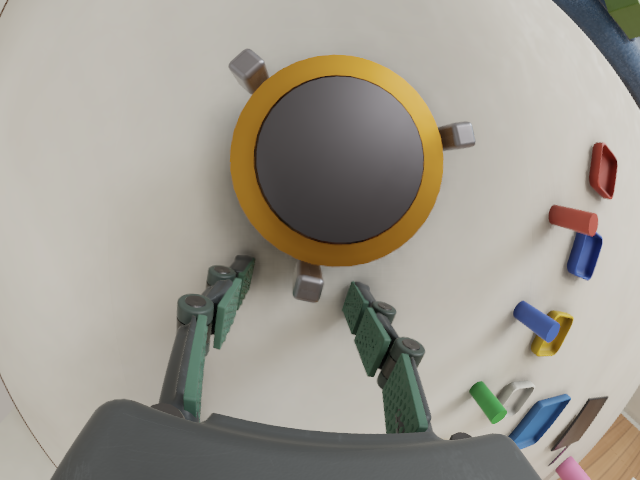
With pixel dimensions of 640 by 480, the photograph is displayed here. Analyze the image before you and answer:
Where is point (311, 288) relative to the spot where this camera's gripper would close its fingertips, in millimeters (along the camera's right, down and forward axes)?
(8, -13, -39)

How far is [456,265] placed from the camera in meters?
0.19

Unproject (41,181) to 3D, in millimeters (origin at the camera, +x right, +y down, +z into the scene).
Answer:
(-252, -53, 146)

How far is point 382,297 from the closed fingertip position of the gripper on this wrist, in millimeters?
65

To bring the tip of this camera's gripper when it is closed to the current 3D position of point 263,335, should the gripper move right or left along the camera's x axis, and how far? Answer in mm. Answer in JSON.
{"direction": "left", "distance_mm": 31}

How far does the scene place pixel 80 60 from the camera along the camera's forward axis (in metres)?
0.13

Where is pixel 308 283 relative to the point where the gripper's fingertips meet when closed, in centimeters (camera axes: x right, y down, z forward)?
(0.7, -1.6, -4.0)

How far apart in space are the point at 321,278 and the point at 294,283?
0.01 m

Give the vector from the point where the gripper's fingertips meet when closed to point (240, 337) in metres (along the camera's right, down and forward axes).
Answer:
(-0.049, 0.039, 0.026)

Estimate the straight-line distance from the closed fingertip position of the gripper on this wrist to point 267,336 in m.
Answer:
0.05

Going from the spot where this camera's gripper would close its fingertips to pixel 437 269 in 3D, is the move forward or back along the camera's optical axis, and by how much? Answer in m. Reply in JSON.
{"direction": "forward", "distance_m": 0.026}

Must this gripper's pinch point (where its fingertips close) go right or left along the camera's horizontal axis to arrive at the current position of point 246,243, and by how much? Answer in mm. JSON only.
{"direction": "left", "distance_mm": 37}

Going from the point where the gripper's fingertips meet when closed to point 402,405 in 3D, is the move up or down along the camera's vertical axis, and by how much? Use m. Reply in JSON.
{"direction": "down", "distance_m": 0.024}

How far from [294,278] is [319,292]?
0.02 meters

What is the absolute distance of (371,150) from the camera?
119 millimetres

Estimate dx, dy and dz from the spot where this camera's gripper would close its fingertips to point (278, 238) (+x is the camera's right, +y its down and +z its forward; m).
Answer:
(-0.007, -0.037, -0.038)

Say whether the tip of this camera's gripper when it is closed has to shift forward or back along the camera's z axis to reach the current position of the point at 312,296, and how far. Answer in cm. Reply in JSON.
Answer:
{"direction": "back", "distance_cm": 3.8}

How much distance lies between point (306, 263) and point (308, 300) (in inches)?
0.90

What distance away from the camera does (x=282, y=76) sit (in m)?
0.11

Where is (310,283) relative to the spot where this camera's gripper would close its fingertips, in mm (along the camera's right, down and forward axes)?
(8, -16, -40)
